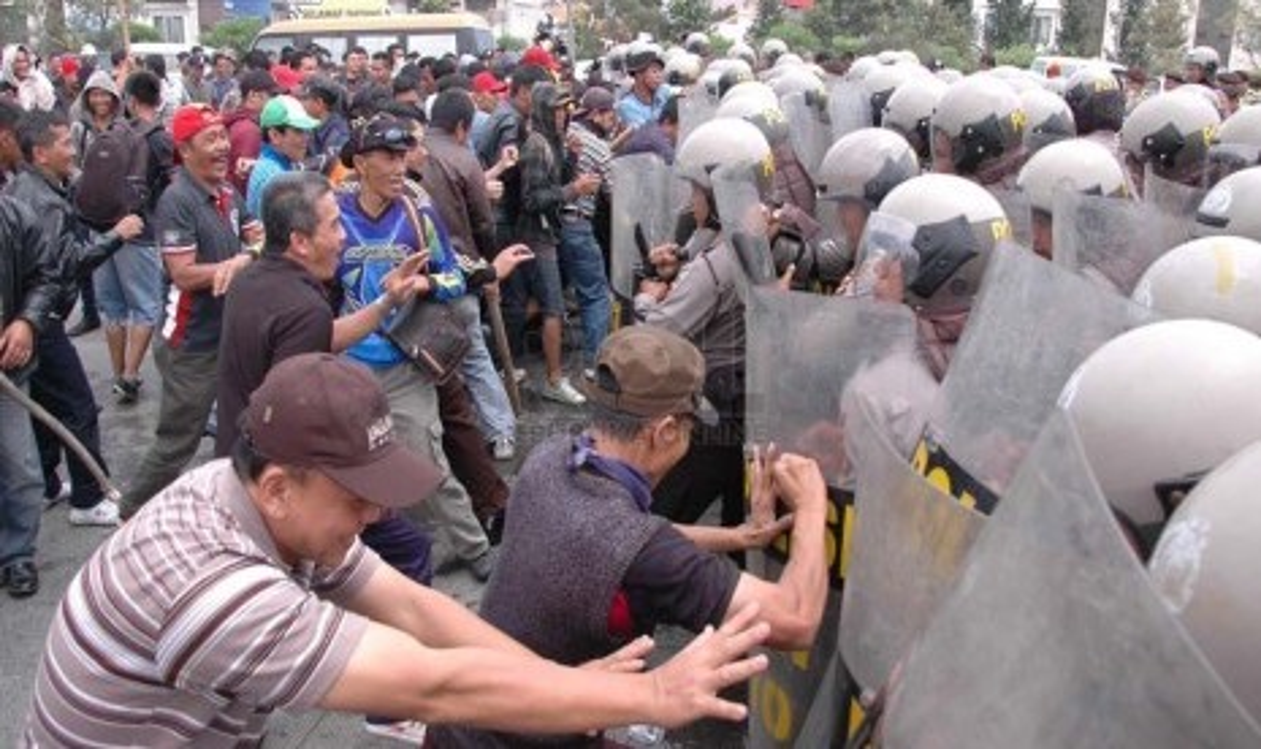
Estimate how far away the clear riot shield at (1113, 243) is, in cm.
338.9
